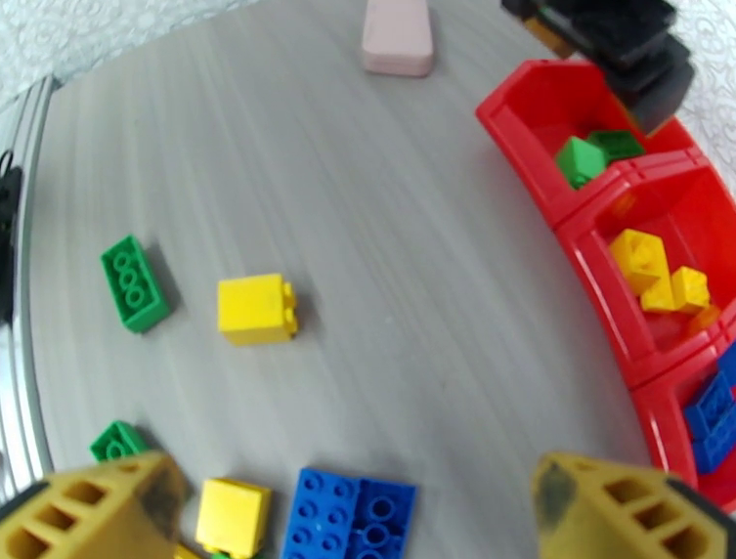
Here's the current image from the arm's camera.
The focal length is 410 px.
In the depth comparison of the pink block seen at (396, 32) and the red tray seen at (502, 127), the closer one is the red tray.
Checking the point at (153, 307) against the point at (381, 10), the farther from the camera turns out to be the point at (381, 10).
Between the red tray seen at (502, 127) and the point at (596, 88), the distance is 5 inches.
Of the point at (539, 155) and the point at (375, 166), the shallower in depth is the point at (539, 155).
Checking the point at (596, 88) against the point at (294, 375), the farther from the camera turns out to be the point at (596, 88).
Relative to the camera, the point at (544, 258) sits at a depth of 11 inches.
